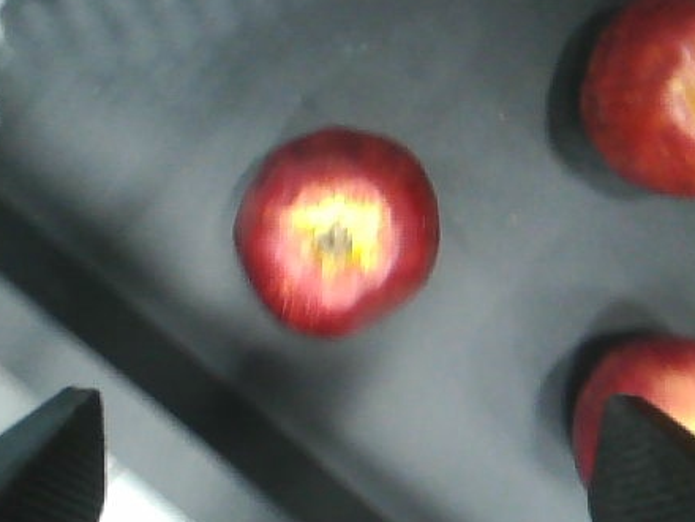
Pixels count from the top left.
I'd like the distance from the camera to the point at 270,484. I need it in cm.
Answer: Close to 30.2 cm.
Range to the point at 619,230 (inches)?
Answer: It's 13.1 in away.
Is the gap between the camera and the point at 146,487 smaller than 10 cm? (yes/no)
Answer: No.
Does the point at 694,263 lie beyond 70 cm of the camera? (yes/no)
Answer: No.
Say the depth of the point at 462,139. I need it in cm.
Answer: It's about 32.8 cm away.
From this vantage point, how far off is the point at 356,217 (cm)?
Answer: Looks like 25.8 cm.
